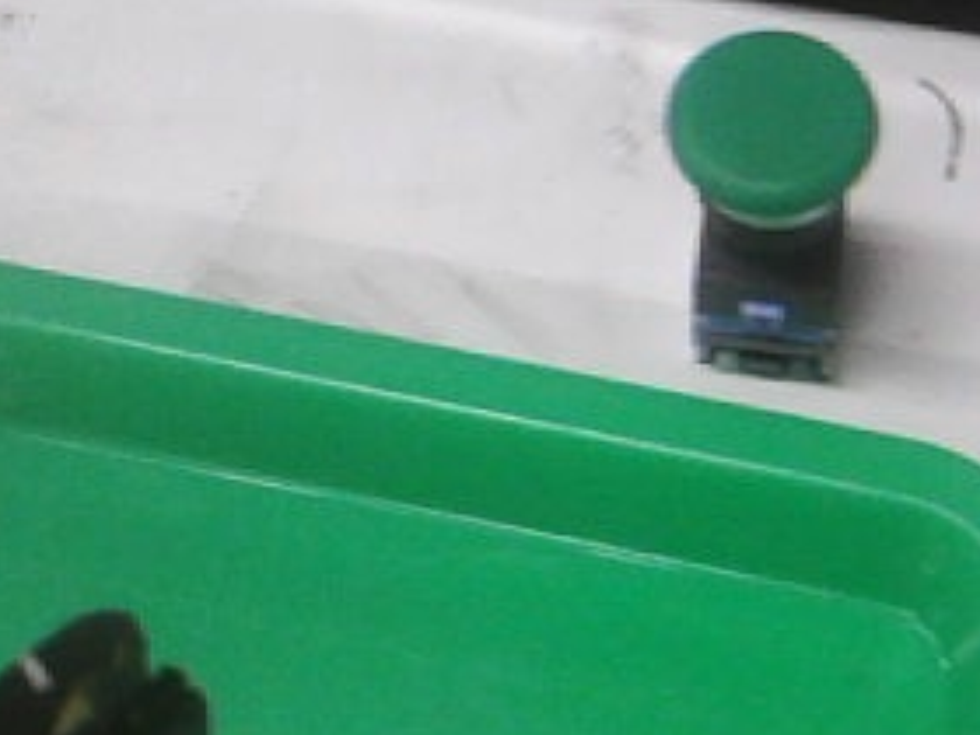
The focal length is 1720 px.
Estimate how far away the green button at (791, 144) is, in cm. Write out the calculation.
Physical span ~ 3.7 cm
Endpoints: (701, 54), (842, 195)
Span in pixels = sqrt((842 - 701)**2 + (195 - 54)**2) = 199 px
Depth = focal length * physical span / span in pixels = 1720 * 3.7 / 199 = 32.0 cm
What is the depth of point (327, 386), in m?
0.324
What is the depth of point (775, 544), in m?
0.328
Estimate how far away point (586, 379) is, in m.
0.325
